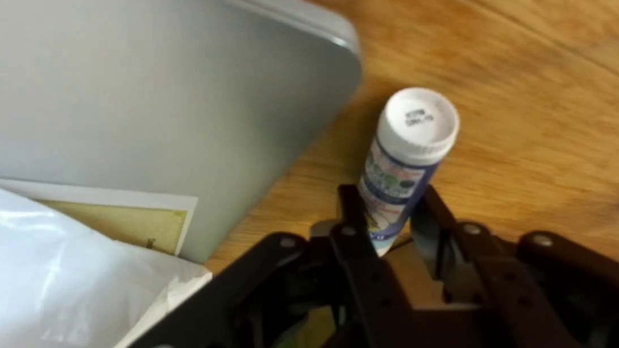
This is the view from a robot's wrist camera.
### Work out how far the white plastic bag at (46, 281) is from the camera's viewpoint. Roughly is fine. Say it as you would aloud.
five inches

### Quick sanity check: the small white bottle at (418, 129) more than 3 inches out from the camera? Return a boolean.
true

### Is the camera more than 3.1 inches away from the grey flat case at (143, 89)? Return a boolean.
true

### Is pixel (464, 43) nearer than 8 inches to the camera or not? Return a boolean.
true

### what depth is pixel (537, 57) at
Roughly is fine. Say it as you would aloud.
five inches

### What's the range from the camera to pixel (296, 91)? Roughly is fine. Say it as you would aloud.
four inches

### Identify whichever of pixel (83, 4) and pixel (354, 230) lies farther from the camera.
pixel (354, 230)

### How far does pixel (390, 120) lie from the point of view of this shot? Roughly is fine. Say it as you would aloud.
five inches

